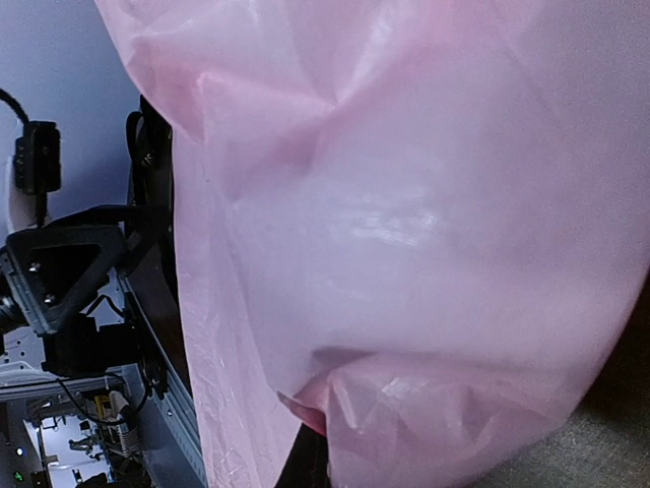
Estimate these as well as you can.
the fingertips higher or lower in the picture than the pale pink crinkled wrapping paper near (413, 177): lower
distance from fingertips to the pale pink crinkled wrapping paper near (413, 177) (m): 0.094
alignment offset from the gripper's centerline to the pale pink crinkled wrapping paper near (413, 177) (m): right by 0.031, up by 0.058
